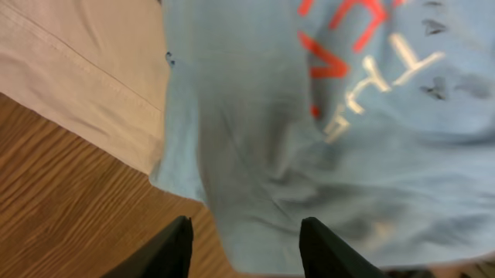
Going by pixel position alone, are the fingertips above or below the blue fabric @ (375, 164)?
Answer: In the frame, the fingertips are below the blue fabric @ (375, 164).
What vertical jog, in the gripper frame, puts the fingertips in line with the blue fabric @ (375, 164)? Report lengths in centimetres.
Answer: Move the gripper 4 cm down.
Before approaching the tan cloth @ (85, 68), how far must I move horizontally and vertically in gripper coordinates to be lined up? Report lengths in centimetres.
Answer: You'd move 13 cm left and 4 cm up.
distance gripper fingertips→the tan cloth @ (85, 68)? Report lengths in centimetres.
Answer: About 19 cm.
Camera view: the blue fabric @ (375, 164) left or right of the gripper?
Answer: Right, that's it.
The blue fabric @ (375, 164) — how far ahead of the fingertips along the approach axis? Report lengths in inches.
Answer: About 5 in, forward only.
